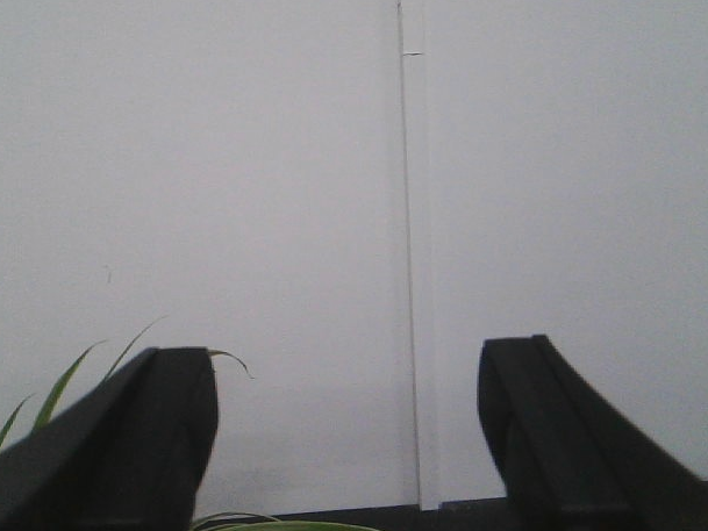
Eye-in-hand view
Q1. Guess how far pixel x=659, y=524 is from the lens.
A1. About 6.6 centimeters from the camera.

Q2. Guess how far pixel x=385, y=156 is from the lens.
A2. About 68.0 centimeters from the camera.

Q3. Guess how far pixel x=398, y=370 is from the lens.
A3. About 73.7 centimeters from the camera.

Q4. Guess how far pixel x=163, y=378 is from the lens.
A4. About 10.2 centimeters from the camera.

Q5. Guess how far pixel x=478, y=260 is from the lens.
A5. About 71.6 centimeters from the camera.

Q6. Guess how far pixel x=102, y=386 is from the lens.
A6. About 9.8 centimeters from the camera.

